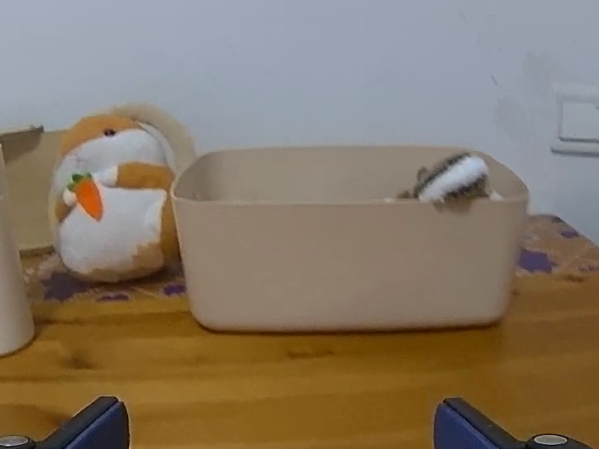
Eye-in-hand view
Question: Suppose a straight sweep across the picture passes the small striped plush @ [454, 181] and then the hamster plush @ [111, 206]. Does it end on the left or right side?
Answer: left

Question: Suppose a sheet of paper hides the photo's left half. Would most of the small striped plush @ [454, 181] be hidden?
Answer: no

